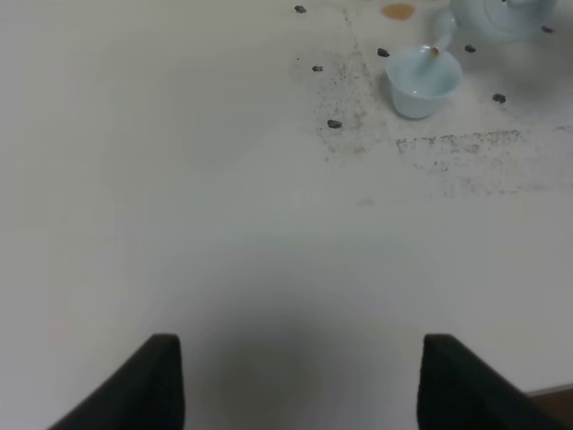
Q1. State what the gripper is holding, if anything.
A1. Nothing; it's empty.

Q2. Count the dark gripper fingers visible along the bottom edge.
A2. Two.

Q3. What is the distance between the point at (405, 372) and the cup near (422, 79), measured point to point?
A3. The point at (405, 372) and the cup near (422, 79) sit about 23.2 cm from each other.

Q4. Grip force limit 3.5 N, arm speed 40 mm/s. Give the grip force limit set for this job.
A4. 3.5 N

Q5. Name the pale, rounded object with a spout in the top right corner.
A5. It looks like a pale blue teapot.

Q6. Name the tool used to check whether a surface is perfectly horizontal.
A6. A spirit level.

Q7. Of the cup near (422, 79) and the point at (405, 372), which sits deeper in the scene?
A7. Of the cup near (422, 79) and the point at (405, 372), the one sitting further away is the cup near (422, 79).

